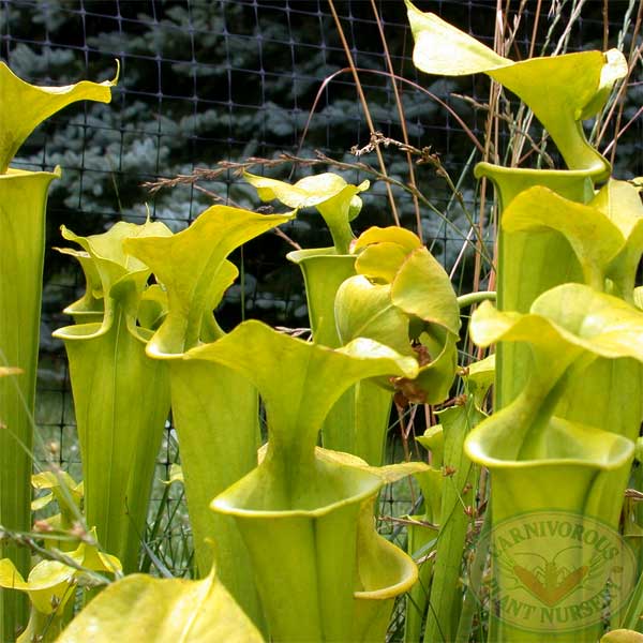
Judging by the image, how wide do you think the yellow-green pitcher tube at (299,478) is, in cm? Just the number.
7.9
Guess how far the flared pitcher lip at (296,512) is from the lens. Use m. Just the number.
0.668
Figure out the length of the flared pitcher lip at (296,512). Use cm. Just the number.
8.3
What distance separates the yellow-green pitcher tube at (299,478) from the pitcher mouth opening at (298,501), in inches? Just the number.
0.4
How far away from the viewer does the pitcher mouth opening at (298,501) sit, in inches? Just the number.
27.5
